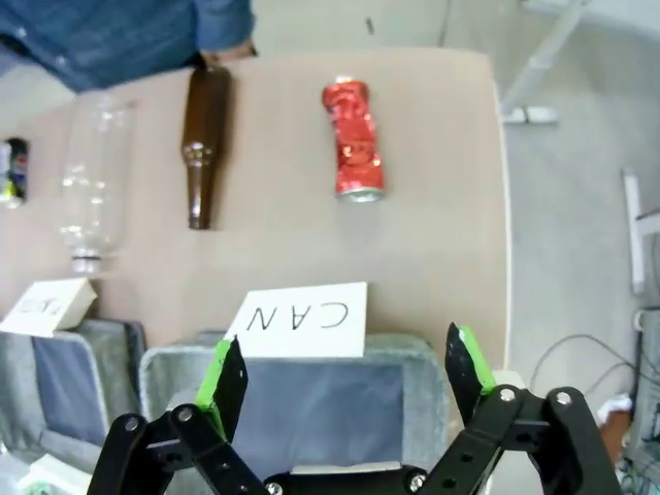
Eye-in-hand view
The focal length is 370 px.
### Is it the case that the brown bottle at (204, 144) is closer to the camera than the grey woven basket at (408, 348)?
no

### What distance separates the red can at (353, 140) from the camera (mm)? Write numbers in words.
three hundred sixty-nine millimetres

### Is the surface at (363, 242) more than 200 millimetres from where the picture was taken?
yes

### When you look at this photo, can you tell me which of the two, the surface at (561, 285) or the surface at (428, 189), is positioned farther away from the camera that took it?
the surface at (561, 285)

